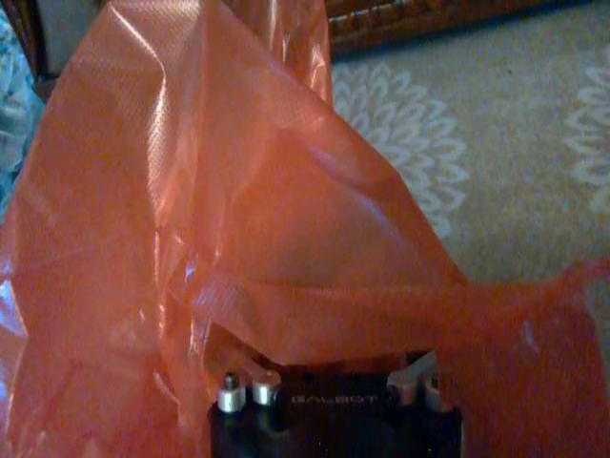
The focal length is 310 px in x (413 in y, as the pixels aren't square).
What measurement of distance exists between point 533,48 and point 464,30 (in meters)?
0.128

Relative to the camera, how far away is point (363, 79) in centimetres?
65.8

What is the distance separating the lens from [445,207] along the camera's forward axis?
511 millimetres

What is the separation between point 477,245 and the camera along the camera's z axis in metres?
0.475

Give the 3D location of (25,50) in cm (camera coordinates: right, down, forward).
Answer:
(-57.4, -28.3, 62.6)

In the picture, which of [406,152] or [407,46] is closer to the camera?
[406,152]

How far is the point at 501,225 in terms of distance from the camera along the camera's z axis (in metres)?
0.476

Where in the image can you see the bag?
(239, 210)

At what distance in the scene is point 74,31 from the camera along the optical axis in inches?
23.75

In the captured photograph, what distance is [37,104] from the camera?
720 millimetres

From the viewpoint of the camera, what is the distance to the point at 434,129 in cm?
57.1

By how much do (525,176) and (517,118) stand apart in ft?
0.310

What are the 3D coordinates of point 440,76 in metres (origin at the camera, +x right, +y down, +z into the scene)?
(0.264, -0.237, 0.611)

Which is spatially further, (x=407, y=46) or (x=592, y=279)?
(x=407, y=46)

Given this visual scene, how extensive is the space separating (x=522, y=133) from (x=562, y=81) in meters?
0.113

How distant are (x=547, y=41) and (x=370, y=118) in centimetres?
34.9

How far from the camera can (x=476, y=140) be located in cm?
54.3

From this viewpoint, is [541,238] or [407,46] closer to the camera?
[541,238]
